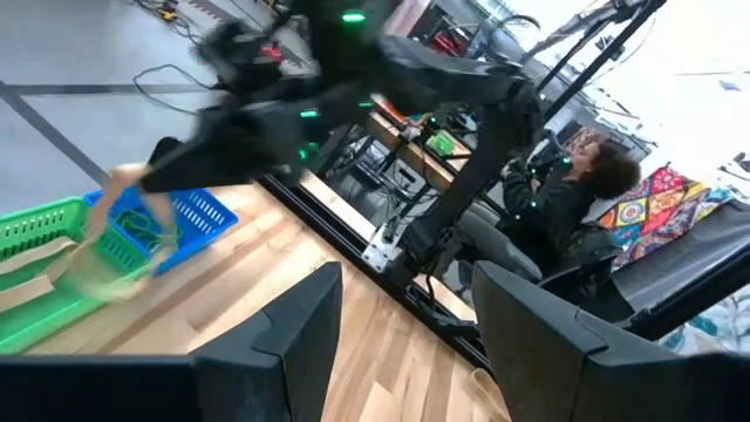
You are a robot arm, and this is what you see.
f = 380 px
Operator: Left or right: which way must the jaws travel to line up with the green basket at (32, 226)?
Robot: left
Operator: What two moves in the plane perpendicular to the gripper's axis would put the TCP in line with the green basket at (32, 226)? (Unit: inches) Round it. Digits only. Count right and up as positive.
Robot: (-14, -3)
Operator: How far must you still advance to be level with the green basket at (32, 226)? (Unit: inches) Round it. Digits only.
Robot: 10
